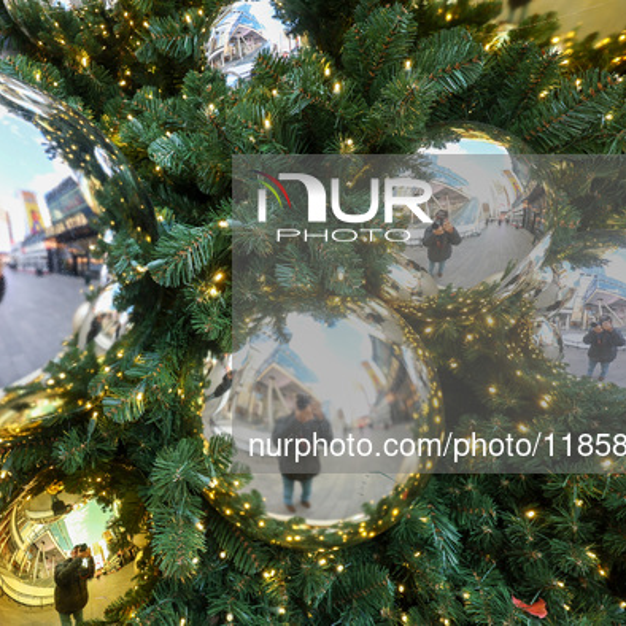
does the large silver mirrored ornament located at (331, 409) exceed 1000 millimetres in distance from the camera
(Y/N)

N

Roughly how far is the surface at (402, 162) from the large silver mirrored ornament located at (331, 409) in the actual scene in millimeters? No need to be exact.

Approx. 204 millimetres

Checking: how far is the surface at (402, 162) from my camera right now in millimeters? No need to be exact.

Approx. 476 millimetres

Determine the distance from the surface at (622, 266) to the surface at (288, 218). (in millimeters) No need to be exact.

Approx. 285 millimetres

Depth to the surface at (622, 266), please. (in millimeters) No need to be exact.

Approx. 501 millimetres

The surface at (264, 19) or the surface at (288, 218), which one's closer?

The surface at (288, 218)

